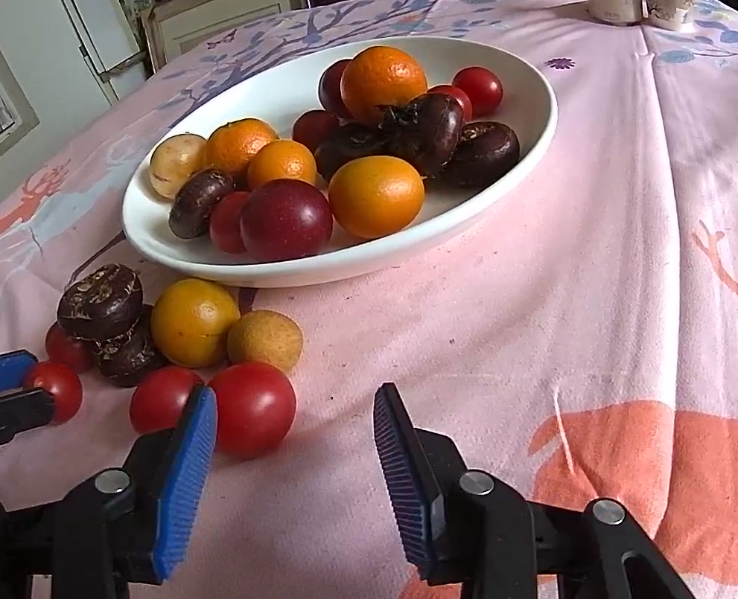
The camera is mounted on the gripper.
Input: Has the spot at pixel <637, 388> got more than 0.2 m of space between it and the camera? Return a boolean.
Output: false
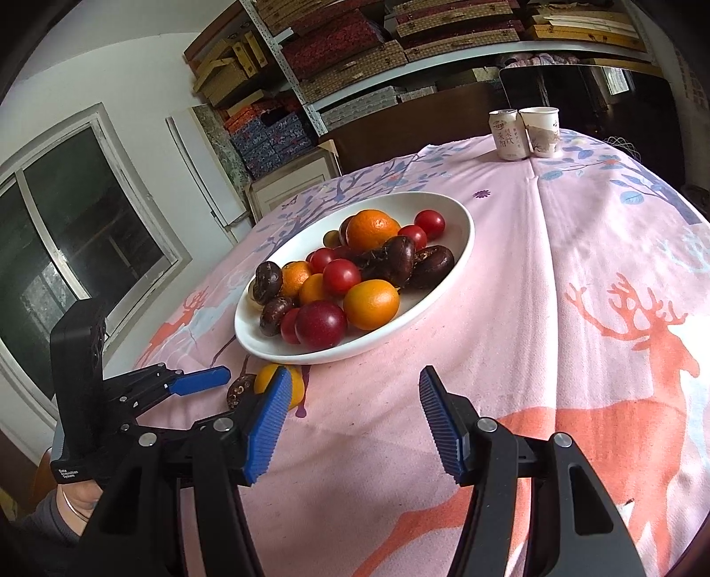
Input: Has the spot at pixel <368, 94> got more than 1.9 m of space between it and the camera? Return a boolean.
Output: false
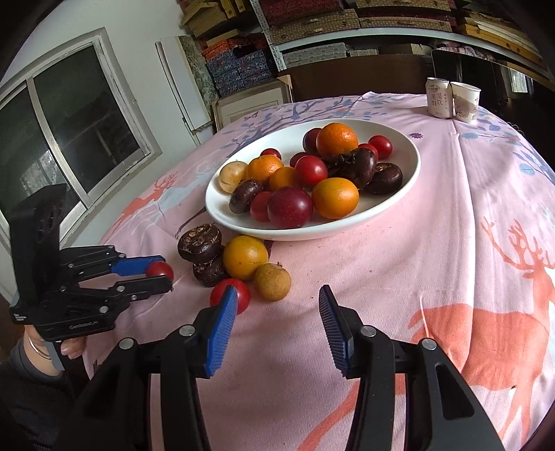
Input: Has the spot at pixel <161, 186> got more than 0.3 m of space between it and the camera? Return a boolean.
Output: true
